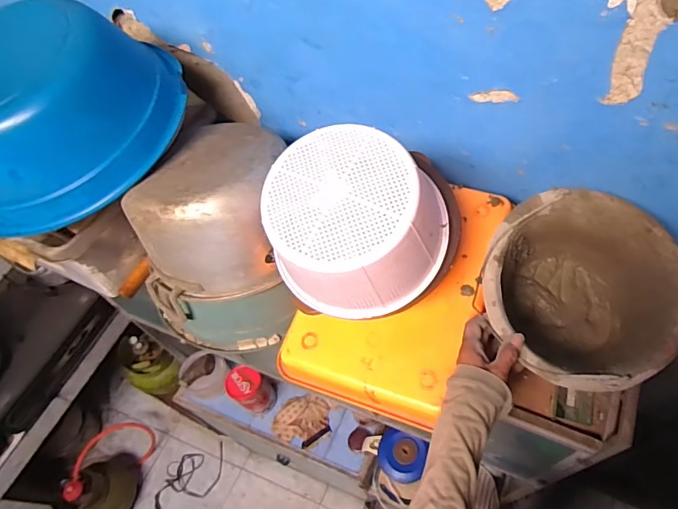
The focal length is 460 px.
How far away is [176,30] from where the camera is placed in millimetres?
782

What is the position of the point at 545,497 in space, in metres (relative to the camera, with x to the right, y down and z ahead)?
(0.899, 1.053, 1.870)

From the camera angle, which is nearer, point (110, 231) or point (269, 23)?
point (269, 23)

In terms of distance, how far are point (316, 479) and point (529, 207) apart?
77.29 inches

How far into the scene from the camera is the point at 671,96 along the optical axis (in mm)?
476

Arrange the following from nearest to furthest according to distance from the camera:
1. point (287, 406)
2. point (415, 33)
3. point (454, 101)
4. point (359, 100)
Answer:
point (415, 33) → point (454, 101) → point (359, 100) → point (287, 406)

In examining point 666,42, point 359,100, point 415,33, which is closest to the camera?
point 666,42

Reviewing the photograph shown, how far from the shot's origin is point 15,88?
1.897 feet

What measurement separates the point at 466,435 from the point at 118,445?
2.436m

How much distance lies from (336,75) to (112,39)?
28.8 centimetres

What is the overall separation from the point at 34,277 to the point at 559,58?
6.504 feet

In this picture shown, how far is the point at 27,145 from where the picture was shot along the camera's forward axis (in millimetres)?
579

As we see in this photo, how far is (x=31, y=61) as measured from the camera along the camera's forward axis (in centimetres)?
58.7

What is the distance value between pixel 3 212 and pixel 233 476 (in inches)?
77.83

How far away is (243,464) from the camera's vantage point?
2266 mm

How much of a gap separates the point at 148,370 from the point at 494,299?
5.696 feet

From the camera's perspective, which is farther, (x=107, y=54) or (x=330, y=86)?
(x=330, y=86)

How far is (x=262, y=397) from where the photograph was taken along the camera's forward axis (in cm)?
139.7

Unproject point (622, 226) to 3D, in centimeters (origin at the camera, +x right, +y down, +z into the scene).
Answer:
(38.2, -3.7, 57.8)

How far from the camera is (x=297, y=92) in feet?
2.485

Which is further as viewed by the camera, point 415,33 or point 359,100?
point 359,100

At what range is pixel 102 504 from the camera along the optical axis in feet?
6.924

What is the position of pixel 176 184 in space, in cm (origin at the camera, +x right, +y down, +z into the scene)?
(-19.3, -8.5, 59.5)
